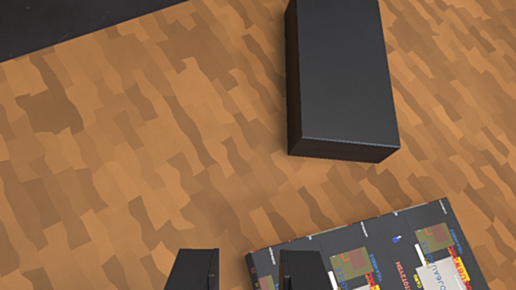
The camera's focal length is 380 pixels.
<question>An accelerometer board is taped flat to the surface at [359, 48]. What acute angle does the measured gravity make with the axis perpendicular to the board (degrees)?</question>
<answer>0 degrees</answer>
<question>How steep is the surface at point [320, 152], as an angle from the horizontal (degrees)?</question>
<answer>90 degrees</answer>
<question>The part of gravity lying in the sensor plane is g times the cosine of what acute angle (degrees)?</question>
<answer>64 degrees</answer>
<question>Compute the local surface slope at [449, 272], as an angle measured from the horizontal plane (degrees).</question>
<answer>0 degrees</answer>
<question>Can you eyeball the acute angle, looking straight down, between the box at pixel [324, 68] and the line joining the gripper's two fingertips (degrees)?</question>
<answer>90 degrees</answer>
